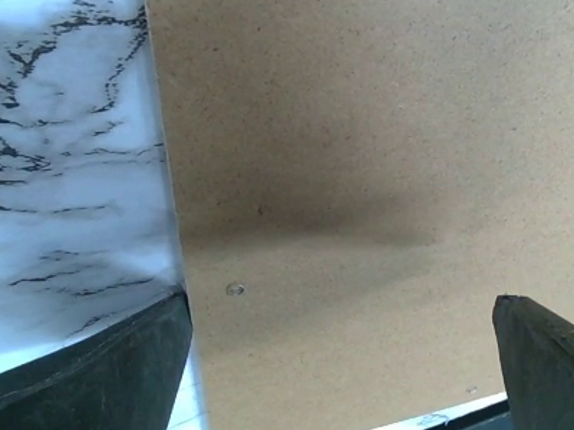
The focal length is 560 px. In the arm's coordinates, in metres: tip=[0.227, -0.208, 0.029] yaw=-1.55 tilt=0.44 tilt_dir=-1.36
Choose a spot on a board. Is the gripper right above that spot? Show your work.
Board: at (480, 105)
Spot straight below the gripper: (325, 273)
Gap right in the image ≈ 0.042 m
Gap up in the image ≈ 0.045 m
Image right, in the arm's axes = (cos(yaw), sin(yaw)) = (cos(-1.55), sin(-1.55)) = (0.021, -1.000)
Image up, in the arm's axes = (-sin(yaw), cos(yaw)) = (1.000, 0.021)
Move = gap right · image right + gap up · image up = 0.042 · (0.021, -1.000) + 0.045 · (1.000, 0.021) = (0.046, -0.041) m
New position = tip + move = (0.227, -0.208) + (0.046, -0.041) = (0.273, -0.249) m
Length of the move = √(0.046² + (-0.041)²) = 0.062 m
Lined up (within 0.02 m)? 0.062 ≥ 0.02, so no
